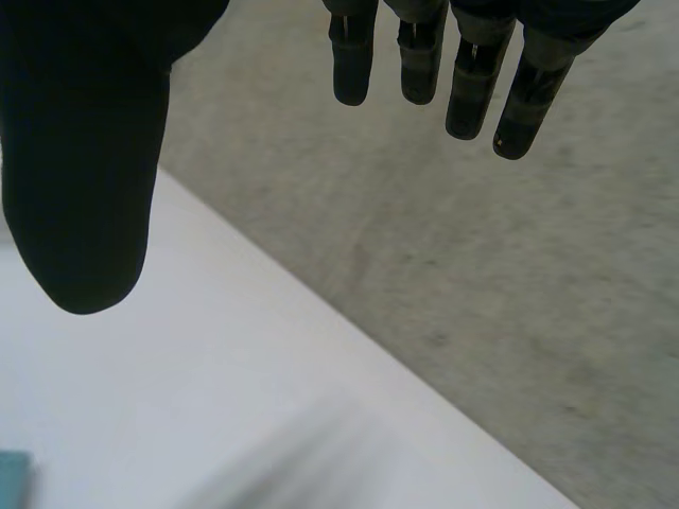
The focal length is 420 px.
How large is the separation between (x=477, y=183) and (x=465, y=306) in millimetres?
189

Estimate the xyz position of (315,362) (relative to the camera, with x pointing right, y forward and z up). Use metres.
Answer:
(-0.028, 0.572, -0.152)

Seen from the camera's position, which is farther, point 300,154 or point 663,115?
point 300,154

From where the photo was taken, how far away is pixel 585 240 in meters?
0.567

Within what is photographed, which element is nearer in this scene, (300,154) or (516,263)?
(516,263)

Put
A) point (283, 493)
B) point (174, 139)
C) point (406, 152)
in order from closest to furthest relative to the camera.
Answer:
1. point (283, 493)
2. point (406, 152)
3. point (174, 139)

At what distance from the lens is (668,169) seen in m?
0.521

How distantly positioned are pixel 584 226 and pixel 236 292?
501 mm

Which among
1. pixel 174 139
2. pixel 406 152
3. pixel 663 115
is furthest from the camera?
pixel 174 139

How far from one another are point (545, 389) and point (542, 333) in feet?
0.269

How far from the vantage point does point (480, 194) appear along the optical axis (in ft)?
2.059

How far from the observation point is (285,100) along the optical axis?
77.5 centimetres

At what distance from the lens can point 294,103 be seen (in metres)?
0.767

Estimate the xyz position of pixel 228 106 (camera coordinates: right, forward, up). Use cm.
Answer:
(-21.5, 83.8, 29.0)

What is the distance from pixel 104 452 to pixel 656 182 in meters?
0.673

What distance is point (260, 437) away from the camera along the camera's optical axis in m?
0.416

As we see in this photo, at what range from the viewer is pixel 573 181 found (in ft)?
1.870

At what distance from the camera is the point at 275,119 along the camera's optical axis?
0.787 m

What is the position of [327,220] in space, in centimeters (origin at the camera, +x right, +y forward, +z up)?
(-1.5, 74.8, 5.5)

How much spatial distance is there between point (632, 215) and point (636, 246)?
0.040m

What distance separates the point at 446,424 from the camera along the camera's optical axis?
0.598m

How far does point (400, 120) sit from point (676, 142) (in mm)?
366
